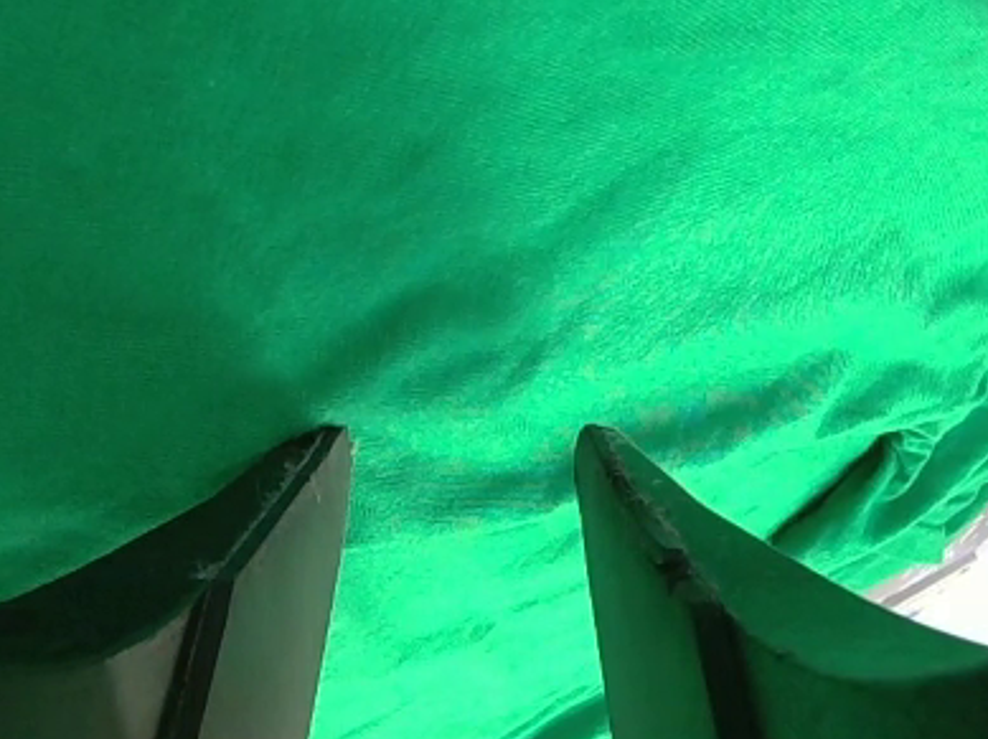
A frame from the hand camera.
> How far to the side of the end effector does the cloth at (171, 82) lie?
left 26 millimeters
